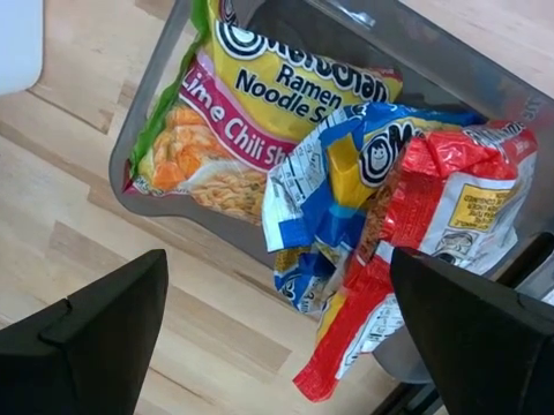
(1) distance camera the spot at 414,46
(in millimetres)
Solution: 210 millimetres
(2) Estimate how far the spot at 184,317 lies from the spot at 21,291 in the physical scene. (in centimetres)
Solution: 15.6 centimetres
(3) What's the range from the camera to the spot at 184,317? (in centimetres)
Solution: 30.4 centimetres
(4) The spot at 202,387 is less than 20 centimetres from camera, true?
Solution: No
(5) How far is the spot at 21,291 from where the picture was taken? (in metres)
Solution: 0.322 metres
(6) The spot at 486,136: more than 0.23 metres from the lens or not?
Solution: No
